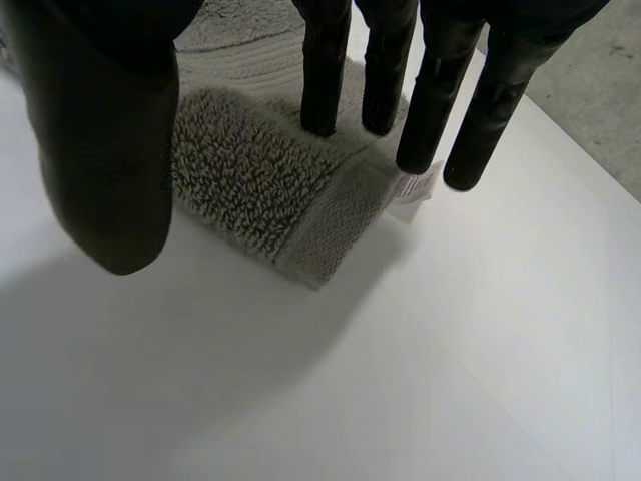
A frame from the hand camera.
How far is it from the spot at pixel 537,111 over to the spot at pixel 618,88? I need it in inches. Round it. approx. 4 in
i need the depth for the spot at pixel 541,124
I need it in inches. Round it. approx. 21 in
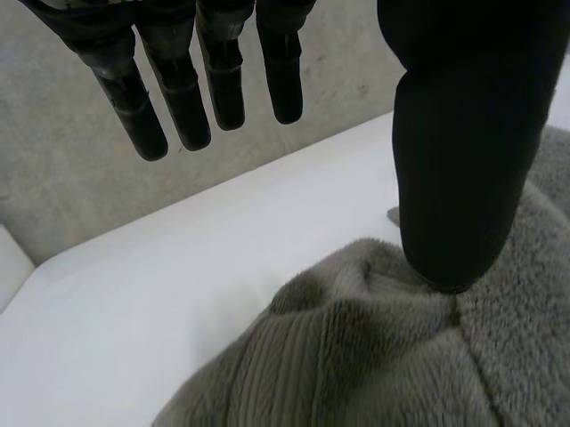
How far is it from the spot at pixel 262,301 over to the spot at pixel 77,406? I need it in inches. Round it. approx. 7 in
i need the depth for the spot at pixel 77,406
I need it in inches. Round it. approx. 11 in
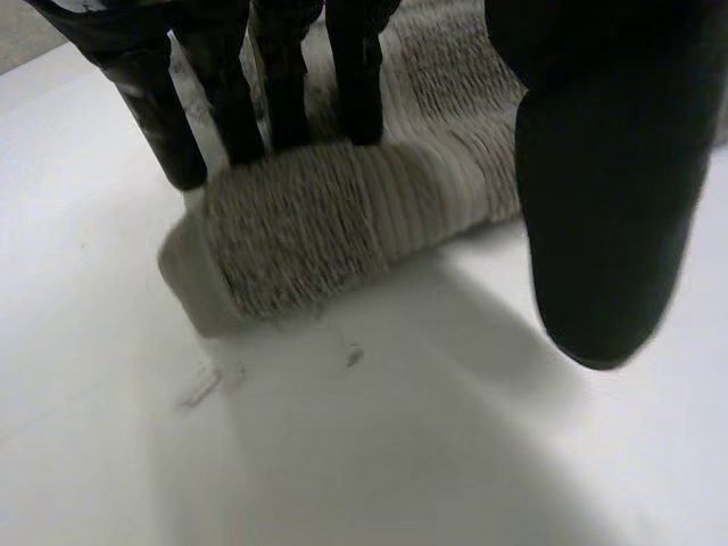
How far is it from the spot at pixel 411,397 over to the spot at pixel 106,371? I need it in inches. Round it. approx. 5 in
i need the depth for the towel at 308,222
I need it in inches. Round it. approx. 6 in
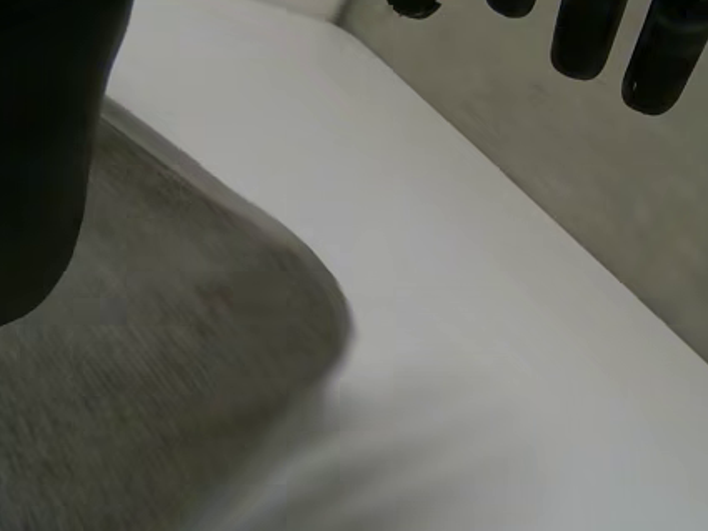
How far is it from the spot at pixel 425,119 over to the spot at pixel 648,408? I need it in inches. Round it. approx. 17 in
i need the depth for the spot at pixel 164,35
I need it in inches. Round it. approx. 23 in
